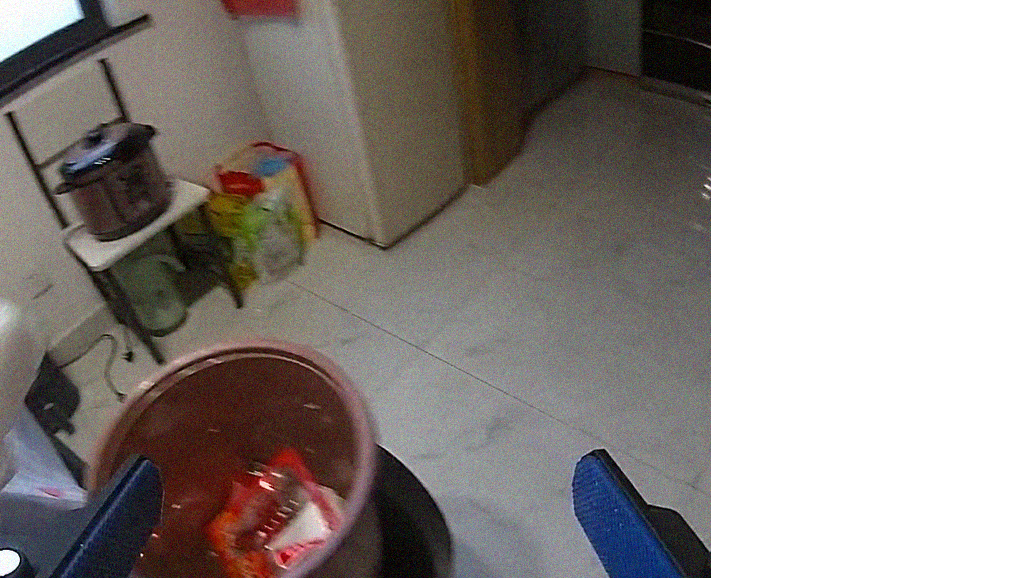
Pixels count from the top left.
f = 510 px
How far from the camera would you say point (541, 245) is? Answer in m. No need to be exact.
1.6 meters
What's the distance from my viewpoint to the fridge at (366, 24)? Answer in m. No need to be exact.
1.3 meters
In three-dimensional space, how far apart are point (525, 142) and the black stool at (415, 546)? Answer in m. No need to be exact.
2.0 meters
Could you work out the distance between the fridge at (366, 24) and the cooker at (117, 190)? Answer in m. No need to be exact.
0.8 meters
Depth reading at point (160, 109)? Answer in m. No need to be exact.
1.6 meters
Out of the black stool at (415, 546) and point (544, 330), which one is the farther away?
Point (544, 330)
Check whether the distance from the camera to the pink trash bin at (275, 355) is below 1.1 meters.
Yep
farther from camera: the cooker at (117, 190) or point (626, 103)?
Point (626, 103)
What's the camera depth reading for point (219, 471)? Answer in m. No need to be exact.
0.5 meters
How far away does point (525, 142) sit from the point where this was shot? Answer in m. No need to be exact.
2.1 meters
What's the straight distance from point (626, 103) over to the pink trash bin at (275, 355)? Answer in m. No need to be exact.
2.6 meters
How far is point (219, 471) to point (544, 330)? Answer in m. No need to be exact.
1.0 meters
